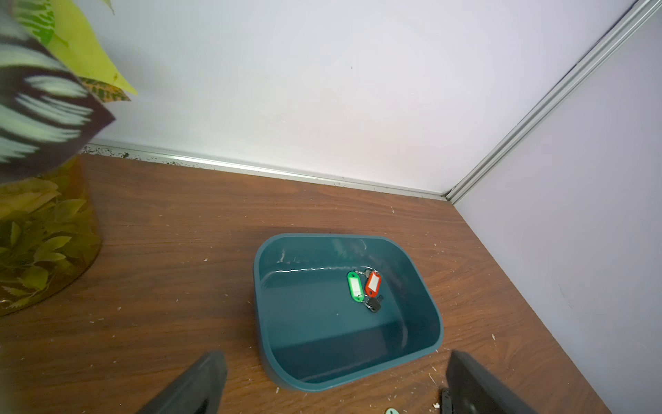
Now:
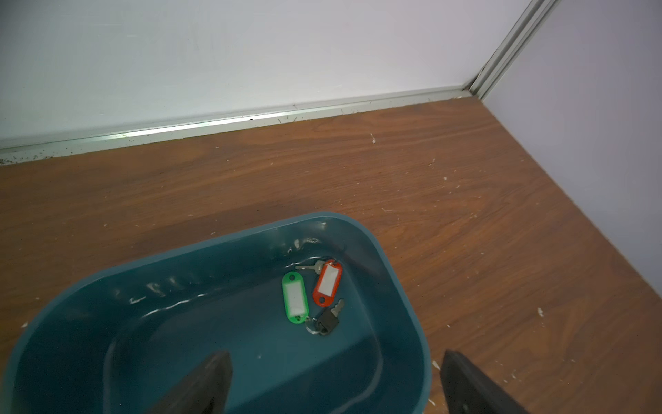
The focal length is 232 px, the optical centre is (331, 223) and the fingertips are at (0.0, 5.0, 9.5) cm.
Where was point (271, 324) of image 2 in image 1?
[342, 298]
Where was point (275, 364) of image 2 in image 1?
[346, 321]
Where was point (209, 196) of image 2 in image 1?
[302, 216]
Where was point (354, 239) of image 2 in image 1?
[395, 257]
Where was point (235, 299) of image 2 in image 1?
[321, 278]
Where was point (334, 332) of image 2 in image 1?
[378, 312]
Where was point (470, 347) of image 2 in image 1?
[454, 345]
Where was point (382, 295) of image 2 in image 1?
[410, 291]
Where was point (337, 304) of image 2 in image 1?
[379, 297]
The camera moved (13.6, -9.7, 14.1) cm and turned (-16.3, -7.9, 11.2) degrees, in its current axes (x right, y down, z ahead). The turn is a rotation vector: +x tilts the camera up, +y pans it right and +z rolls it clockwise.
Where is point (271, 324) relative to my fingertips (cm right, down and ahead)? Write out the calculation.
Same point in image 1: (342, 298)
Lens distortion: small
Corrected for the turn = (342, 298) rotated by (16.3, 7.9, -11.2) degrees = (381, 224)
Shift in x = 381 - 271 = 110 px
Pixels from centre = 381 - 331 = 50 px
Depth = (focal length * move right - pixels from centre * move ahead) / shift = (232 * 13.6 - 50 * 14.1) / 110 = (3155.2 - 705) / 110 = 2450.2 / 110 = 22.3 cm
Right of the camera ~ -5.8 cm
Down from the camera ~ 9.1 cm
From the fingertips = (right, down, depth) - fingertips = (-5.8, 9.1, 22.3) - (0.0, 5.0, 9.5) = (-5.8, 4.1, 12.8) cm
Between the fingers? no
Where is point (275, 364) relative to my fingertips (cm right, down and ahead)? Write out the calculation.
Same point in image 1: (346, 321)
Lens distortion: small
Corrected for the turn = (346, 321) rotated by (16.3, 7.9, -11.2) degrees = (388, 244)
Shift in y = 244 - 364 = -120 px
Pixels from centre = 244 - 223 = 21 px
Depth = (focal length * move down - pixels from centre * move ahead) / shift = (232 * (-9.7) - 21 * 14.1) / (-120) = (-2250.4 - 296.1) / (-120) = -2546.5 / (-120) = 21.2 cm
Right of the camera ~ -5.1 cm
Down from the camera ~ 12.0 cm
From the fingertips = (right, down, depth) - fingertips = (-5.1, 12.0, 21.2) - (0.0, 5.0, 9.5) = (-5.1, 7.0, 11.7) cm
Between the fingers? no
